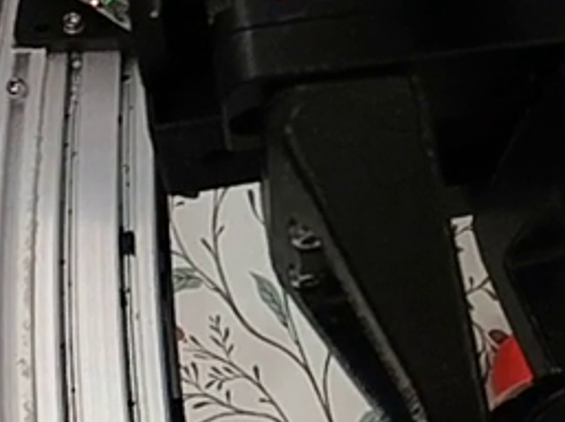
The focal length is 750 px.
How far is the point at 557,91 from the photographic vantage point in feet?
0.345

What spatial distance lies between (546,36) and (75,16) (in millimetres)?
337

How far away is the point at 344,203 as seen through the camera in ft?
0.320

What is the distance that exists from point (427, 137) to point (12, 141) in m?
0.319

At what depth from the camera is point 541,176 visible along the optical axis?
112 millimetres

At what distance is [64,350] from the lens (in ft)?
1.090

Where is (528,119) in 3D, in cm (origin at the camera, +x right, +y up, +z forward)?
(3.9, 1.4, 11.4)

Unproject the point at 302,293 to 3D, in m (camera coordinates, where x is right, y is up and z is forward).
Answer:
(0.004, -0.015, 0.139)

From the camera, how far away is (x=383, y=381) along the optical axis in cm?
12.6

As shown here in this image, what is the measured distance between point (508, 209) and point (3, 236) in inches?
11.35

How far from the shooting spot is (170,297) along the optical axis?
34.8 centimetres

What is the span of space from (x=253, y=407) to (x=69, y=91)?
0.190 m

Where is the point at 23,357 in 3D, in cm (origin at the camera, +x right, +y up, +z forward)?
(-12.0, -6.7, 32.8)

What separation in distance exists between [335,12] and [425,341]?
0.155ft

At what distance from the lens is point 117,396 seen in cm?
32.6

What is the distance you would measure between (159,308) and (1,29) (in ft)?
0.613

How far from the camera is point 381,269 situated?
9.7cm

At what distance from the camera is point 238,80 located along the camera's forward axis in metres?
0.100
